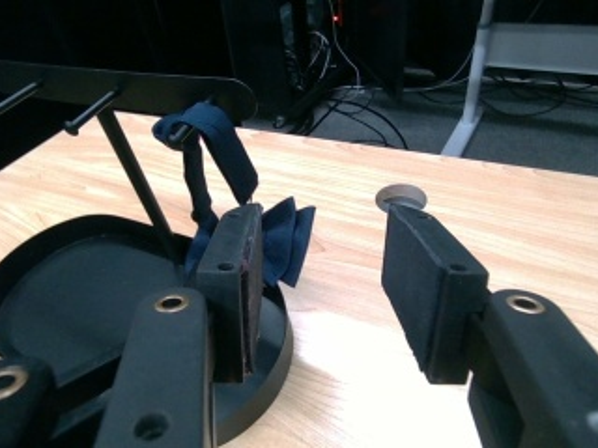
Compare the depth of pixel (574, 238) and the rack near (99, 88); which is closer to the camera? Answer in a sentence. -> Weighing pixel (574, 238) against the rack near (99, 88) for camera distance, the nearer is the rack near (99, 88).
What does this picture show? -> It shows an open gripper above a wooden table, next to a black stand with a dark blue fabric item hanging from it.
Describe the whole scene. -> Two dark gripper fingers reach over a light wood-grain table. On the left is a black stand with pegs and a round tray base, and a dark blue fabric item with a bow shape hangs from one of the pegs. Behind the table, cables lie on a grey floor.
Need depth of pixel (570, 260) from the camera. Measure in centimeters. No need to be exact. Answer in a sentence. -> From the viewpoint of this photo, pixel (570, 260) is 32 cm away.
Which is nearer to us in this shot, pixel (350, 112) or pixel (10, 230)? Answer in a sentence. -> Measured from the camera, the closer of pixel (350, 112) and pixel (10, 230) is pixel (10, 230).
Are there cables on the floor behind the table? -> Yes, there are.
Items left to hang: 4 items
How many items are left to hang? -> There are 4 items left to hang.
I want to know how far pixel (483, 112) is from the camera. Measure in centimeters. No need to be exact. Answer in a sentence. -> Relative to the camera, pixel (483, 112) sits at a depth of 165 cm.
